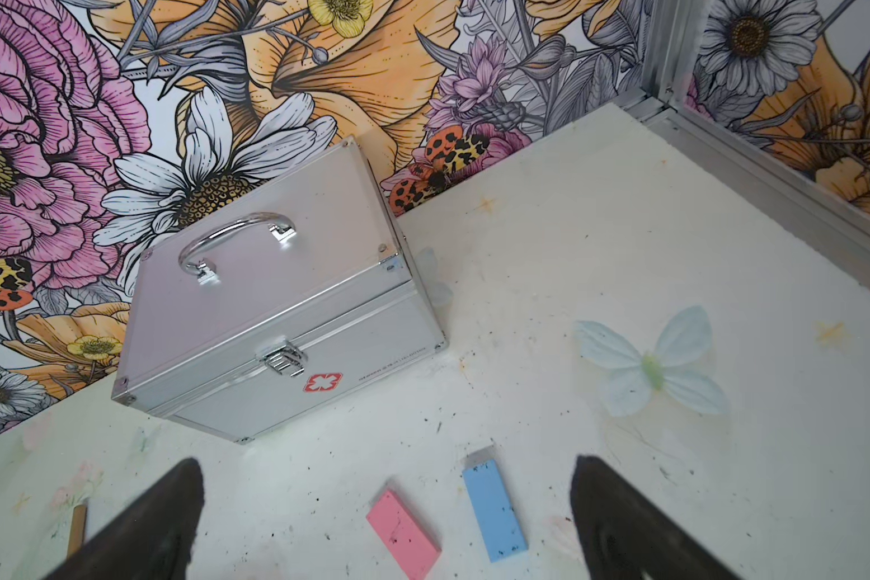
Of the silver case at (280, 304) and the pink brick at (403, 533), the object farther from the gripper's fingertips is the pink brick.
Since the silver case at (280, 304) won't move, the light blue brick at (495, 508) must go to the left in the image to meet it.
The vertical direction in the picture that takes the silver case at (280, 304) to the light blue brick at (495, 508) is down.
